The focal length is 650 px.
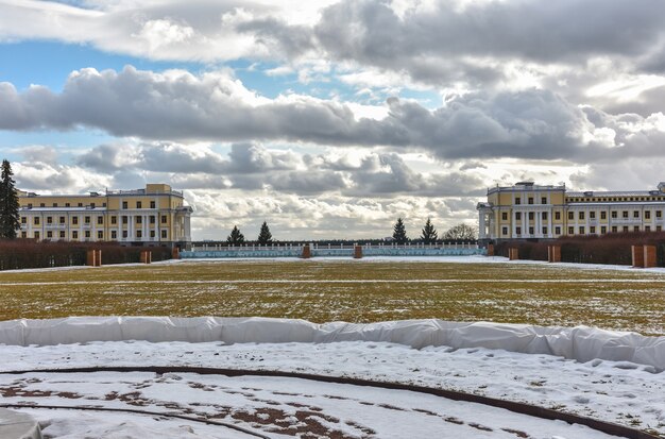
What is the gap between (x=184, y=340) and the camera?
38.1 feet

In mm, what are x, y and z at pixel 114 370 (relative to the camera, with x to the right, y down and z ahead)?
(-3103, 2144, 9297)

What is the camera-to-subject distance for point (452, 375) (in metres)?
8.76

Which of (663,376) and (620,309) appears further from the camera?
(620,309)

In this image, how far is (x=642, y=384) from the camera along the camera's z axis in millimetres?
8102

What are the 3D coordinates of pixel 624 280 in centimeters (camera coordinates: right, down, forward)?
(1293, 269, 2902)

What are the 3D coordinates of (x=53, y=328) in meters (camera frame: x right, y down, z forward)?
(-5.03, 1.97, 11.79)

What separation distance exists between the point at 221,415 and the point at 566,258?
5750 cm

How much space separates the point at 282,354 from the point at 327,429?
4.04 meters

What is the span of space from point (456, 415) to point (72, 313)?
12.3 metres

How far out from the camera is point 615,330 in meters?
12.2

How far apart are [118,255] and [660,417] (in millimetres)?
66285

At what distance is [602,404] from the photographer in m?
7.27

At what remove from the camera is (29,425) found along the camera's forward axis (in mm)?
5359

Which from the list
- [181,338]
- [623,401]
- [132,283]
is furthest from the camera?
[132,283]

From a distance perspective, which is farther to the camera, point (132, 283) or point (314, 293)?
point (132, 283)

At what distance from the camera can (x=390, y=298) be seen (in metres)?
19.7

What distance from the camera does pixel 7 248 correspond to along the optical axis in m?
50.5

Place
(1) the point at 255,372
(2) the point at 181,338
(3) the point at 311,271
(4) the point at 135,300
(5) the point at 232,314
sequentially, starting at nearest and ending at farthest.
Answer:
(1) the point at 255,372 → (2) the point at 181,338 → (5) the point at 232,314 → (4) the point at 135,300 → (3) the point at 311,271

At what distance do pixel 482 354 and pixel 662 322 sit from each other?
562 cm

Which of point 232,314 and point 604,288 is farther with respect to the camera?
point 604,288

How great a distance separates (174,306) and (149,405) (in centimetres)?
1075

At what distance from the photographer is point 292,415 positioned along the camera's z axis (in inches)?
272
